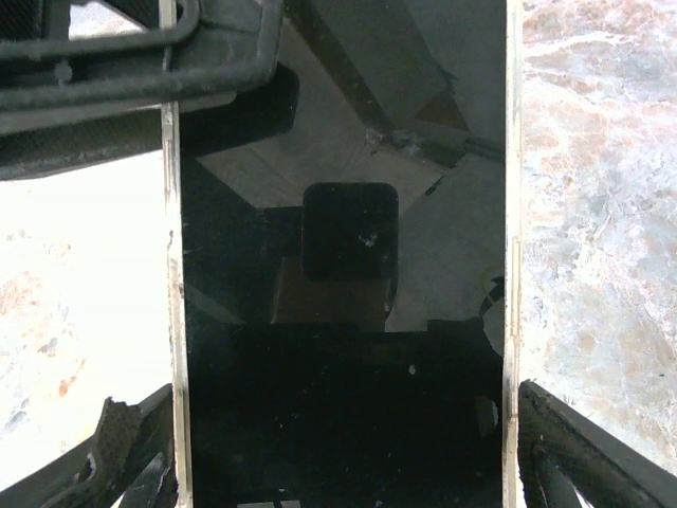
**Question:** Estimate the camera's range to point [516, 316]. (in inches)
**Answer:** 4 inches.

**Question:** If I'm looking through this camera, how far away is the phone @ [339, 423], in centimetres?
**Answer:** 9 centimetres.

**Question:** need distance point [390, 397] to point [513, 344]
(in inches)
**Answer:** 1 inch.

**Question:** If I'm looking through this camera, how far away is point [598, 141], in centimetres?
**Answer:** 22 centimetres.

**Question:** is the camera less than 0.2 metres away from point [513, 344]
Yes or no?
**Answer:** Yes.

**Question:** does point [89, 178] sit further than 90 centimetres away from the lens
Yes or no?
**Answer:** No.

